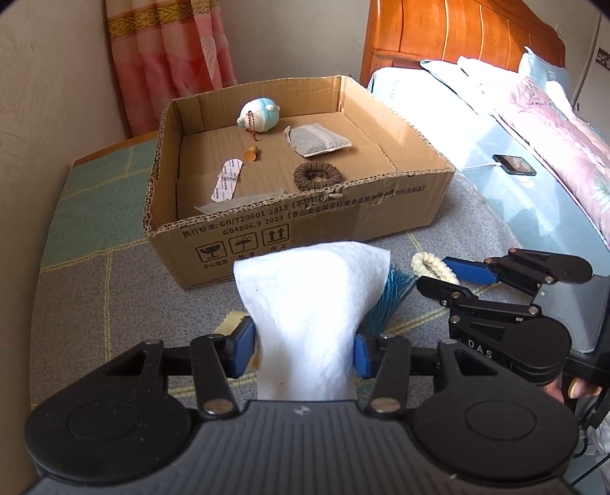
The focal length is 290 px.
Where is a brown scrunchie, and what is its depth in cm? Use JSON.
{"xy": [304, 176], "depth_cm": 26.9}
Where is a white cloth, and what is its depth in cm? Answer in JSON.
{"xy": [308, 299], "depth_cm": 13.3}
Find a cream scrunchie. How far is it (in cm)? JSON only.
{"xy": [422, 260], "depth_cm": 23.7}
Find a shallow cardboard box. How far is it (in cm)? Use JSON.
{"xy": [397, 178], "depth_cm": 19.6}
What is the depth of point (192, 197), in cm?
26.2
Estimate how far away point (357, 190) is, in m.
0.194
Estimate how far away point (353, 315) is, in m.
0.123
